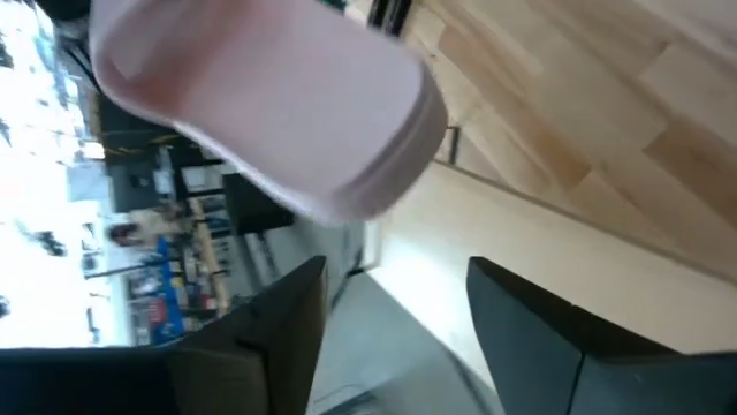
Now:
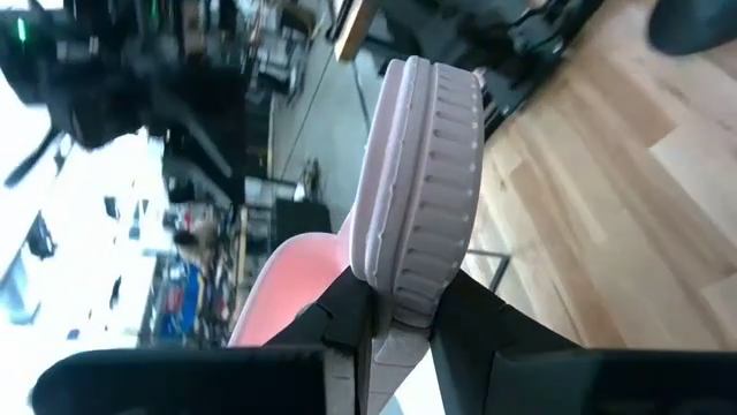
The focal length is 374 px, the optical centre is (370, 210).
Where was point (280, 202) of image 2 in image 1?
[228, 177]
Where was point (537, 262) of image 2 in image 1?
[484, 119]
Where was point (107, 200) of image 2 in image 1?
[46, 235]
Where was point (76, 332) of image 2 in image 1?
hidden
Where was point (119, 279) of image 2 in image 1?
[89, 310]
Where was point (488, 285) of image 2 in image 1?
[447, 161]
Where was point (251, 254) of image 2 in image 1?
[217, 238]
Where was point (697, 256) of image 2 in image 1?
[628, 45]
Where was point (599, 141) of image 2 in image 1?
out of view
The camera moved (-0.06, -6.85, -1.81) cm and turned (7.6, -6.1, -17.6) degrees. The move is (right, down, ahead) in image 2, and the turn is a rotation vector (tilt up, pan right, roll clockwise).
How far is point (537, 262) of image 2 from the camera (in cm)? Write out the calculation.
In image 1: (484, 119)
Lens distortion: small
Without the rotation = (484, 119) rotated by (-7.6, 6.1, 17.6) degrees = (542, 212)
Parallax in y = 212 - 262 = -50 px
Pixels from centre = 212 - 210 = 2 px
Depth = (focal length * move down - pixels from centre * move ahead) / parallax = (374 * (-6.85) - 2 * (-1.81)) / (-50) = (-2561.9 - (-3.62)) / (-50) = -2558.28 / (-50) = 51.2 cm
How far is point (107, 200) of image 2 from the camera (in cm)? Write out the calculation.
In image 1: (46, 235)
Lens distortion: small
Without the rotation = (46, 235) rotated by (-7.6, 6.1, 17.6) degrees = (109, 194)
Parallax in y = 194 - 200 = -6 px, too small to triangulate
Depth ≈ 422.7 cm
